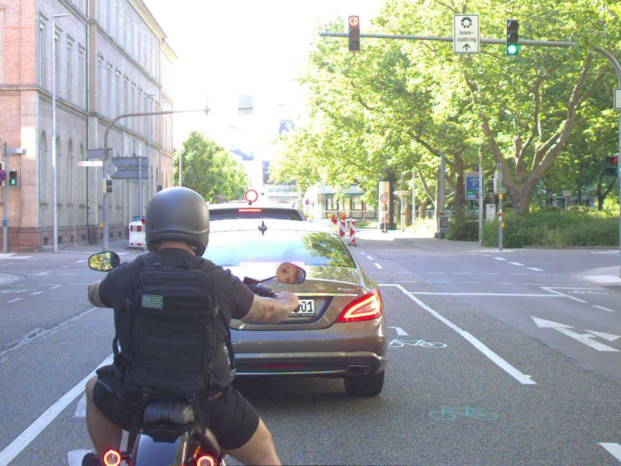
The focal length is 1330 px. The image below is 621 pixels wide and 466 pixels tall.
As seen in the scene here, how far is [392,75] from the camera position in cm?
6993

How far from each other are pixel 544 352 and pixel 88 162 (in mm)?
44438

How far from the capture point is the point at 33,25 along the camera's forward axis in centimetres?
4810

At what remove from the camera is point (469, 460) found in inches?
322

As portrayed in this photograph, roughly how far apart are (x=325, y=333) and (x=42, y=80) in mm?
40176

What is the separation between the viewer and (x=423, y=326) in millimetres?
17612

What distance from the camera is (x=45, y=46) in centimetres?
4812

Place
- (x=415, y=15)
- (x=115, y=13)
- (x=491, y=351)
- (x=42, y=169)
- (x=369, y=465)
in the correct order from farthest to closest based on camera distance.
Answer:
(x=115, y=13), (x=415, y=15), (x=42, y=169), (x=491, y=351), (x=369, y=465)

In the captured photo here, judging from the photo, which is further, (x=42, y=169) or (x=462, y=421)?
(x=42, y=169)

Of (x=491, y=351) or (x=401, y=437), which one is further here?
(x=491, y=351)

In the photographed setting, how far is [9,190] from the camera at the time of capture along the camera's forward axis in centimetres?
4875

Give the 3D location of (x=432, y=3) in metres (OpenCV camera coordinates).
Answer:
(5.30, -9.92, 57.86)

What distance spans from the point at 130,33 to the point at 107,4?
355 inches

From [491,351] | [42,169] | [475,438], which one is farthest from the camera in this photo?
[42,169]

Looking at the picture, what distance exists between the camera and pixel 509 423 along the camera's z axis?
9696mm

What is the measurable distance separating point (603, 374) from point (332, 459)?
522 centimetres

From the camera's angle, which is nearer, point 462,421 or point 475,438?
point 475,438

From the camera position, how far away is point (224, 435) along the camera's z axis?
5.08 metres

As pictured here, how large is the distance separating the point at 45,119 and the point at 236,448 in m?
44.2

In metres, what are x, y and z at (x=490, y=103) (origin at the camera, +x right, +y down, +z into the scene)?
(7.49, -5.38, 55.49)

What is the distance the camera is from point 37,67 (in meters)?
48.1

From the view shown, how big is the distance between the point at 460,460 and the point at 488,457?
23cm

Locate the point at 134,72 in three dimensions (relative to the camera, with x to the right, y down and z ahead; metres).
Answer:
(-9.37, -8.48, 70.71)
